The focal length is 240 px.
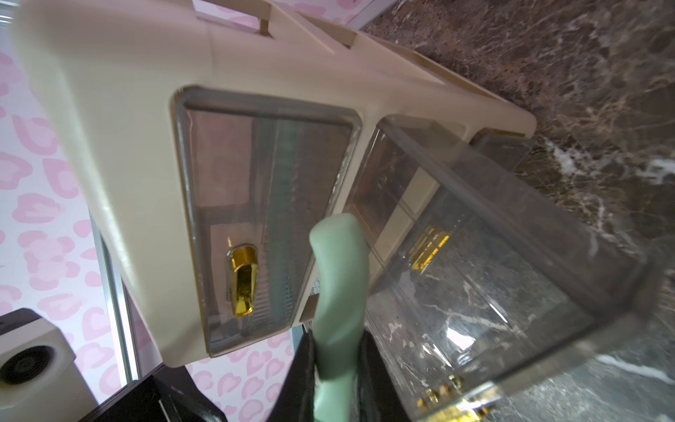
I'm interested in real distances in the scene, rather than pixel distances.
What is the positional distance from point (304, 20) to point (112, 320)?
64.0 centimetres

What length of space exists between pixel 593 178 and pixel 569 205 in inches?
0.80

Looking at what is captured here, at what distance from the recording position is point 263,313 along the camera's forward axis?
0.173 metres

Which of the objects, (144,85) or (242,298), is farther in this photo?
(242,298)

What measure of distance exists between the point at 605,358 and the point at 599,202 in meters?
0.097

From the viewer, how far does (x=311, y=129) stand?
9.1 cm

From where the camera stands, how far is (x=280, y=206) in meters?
0.112

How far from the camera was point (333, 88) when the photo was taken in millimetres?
85

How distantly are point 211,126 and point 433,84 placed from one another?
105 mm

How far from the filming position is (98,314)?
0.493 m

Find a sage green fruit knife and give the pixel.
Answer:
[338,288]

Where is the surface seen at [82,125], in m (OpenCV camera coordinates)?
(-0.067, -0.021, 0.062)

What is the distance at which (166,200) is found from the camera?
85 mm

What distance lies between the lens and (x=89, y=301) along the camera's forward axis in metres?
0.482

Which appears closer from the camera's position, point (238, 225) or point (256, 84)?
point (256, 84)

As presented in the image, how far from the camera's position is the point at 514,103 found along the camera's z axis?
0.188 metres

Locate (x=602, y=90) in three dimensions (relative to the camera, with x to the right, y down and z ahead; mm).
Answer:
(169, -71, 148)

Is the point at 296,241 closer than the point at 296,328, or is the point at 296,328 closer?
the point at 296,241
